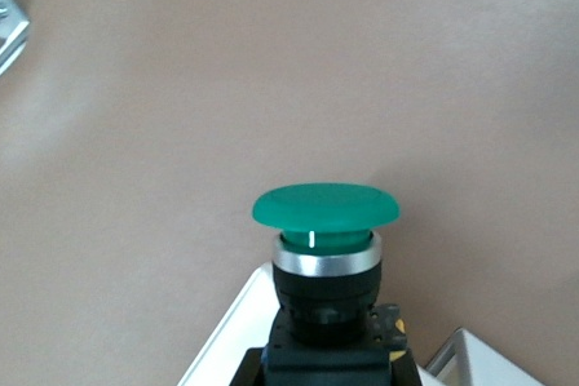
> How long is the green-capped button at column 323, row 218, as best you can tell, in mm? No need to be exact.
37 mm
> i need the depth for the green-capped button at column 323, row 218
(in mm) No need to be exact.
124 mm
